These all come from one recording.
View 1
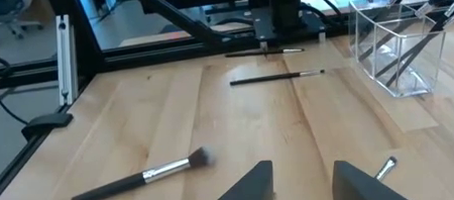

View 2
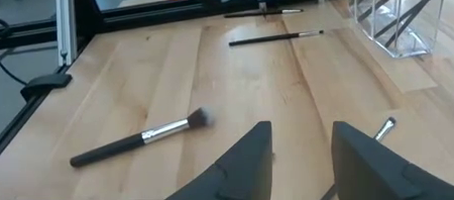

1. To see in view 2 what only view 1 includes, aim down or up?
up
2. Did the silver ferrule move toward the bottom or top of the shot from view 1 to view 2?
top
